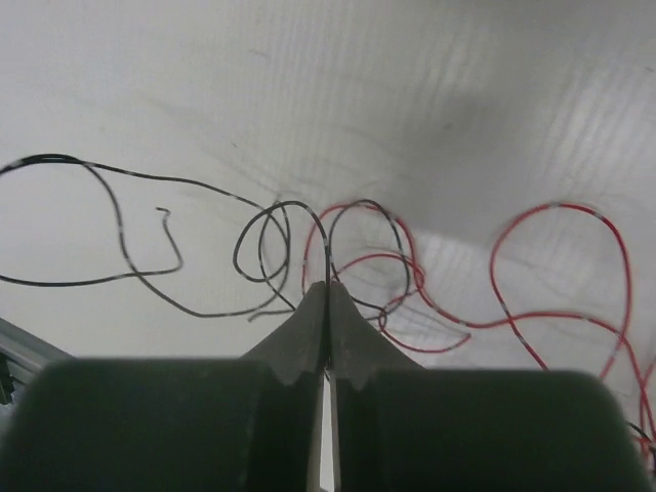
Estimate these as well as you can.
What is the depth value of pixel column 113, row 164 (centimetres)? Approximately 22.8 cm.
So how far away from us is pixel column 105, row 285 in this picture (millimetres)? Somewhere near 277 mm.
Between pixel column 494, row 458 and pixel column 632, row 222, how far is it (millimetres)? Around 155 mm, point to point.
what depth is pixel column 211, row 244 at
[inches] It's about 8.9 in away.
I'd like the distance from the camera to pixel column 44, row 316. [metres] Looks like 0.325 m.
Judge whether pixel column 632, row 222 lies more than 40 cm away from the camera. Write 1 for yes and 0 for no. 0
